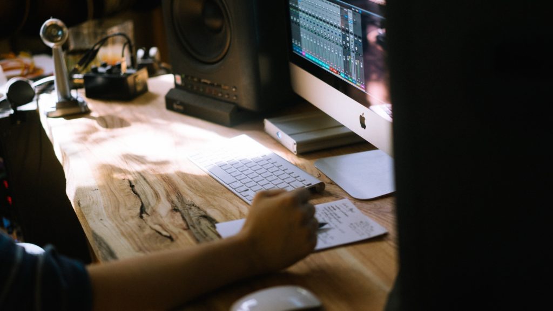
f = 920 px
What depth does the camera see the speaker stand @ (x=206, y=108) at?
2.12 m
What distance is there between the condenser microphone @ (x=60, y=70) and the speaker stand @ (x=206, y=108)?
0.39 m
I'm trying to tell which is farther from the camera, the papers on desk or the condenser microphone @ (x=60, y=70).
The condenser microphone
